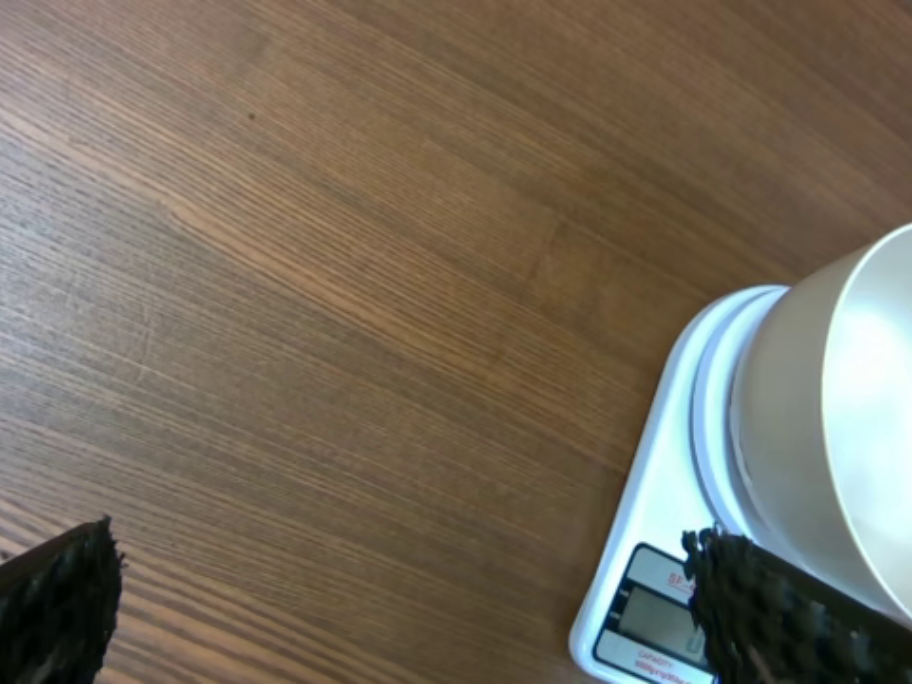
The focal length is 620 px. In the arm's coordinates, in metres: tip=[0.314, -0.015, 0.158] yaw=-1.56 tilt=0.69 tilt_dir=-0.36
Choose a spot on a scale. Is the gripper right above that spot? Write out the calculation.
Scale: pixel (635, 637)
Where the gripper would land: (298, 492)
Error right in the picture ≈ 0.149 m
Error up in the picture ≈ -0.064 m
Picture right, in the arm's axes = (cos(yaw), sin(yaw)) = (cos(-1.56), sin(-1.56)) = (0.011, -1.000)
Picture up, in the arm's axes = (-sin(yaw), cos(yaw)) = (1.000, 0.011)
Move = error right × picture right + error up × picture up = 0.149 × (0.011, -1.000) + (-0.064) × (1.000, 0.011) = (-0.062, -0.150) m
Target = tip + move = (0.314, -0.015) + (-0.062, -0.150) = (0.252, -0.165) m
Length of the move = √((-0.062)² + (-0.150)²) = 0.162 m
Lined up (within 0.02 m)? 0.162 ≥ 0.02, so no
